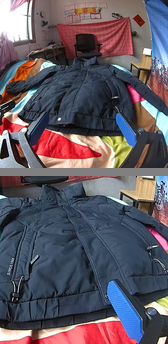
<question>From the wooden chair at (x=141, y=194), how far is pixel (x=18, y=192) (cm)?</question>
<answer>The segment joining the wooden chair at (x=141, y=194) and pixel (x=18, y=192) has a length of 162.6 cm.</answer>
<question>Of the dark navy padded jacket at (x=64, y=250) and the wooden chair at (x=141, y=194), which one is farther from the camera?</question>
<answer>Depth comparison of the wooden chair at (x=141, y=194) and the dark navy padded jacket at (x=64, y=250): the farther is the wooden chair.</answer>
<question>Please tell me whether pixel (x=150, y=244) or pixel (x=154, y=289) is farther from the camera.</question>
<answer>Between pixel (x=150, y=244) and pixel (x=154, y=289), the more distant from the lens is pixel (x=150, y=244).</answer>
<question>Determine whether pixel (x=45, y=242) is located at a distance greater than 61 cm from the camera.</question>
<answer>no</answer>
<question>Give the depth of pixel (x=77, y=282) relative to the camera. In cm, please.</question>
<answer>Seen from the camera, pixel (x=77, y=282) lies at a depth of 23.3 cm.</answer>
